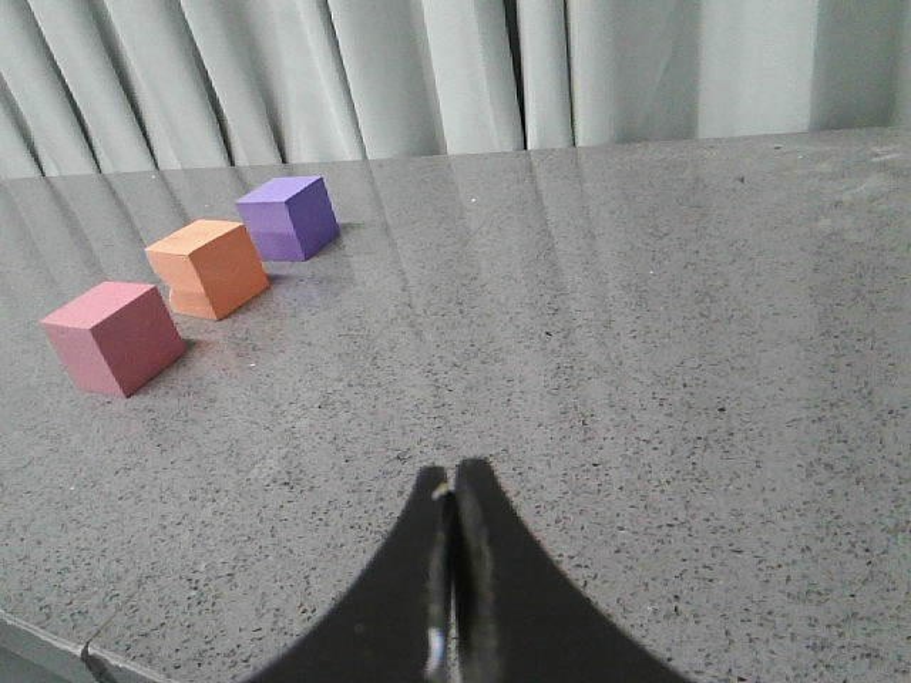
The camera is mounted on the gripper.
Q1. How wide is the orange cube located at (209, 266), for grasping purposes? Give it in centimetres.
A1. 8 cm.

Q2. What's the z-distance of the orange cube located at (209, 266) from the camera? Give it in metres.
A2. 0.56 m.

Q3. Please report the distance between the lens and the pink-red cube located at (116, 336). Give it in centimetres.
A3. 49 cm.

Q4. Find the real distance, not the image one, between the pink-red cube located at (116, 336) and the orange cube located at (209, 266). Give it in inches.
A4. 4 in.

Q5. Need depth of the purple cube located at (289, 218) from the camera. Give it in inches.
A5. 25 in.

